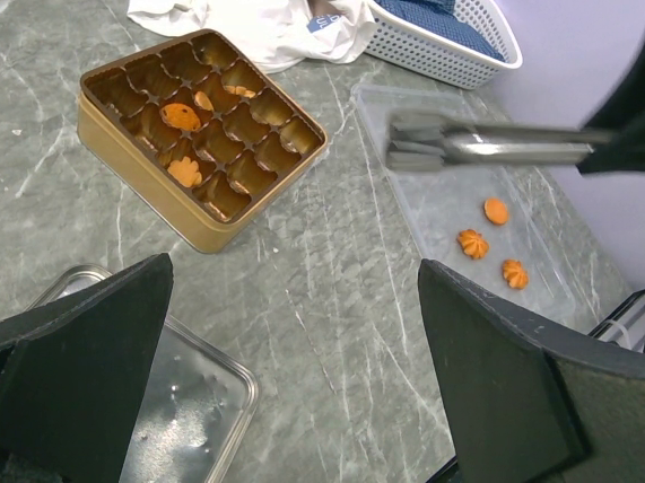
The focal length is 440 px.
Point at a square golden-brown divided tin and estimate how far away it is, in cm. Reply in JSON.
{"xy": [253, 141], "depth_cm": 45.8}
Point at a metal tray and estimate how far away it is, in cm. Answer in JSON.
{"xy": [198, 406], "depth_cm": 34.7}
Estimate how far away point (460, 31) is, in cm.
77.4
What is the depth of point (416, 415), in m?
0.431
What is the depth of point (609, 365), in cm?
6.3
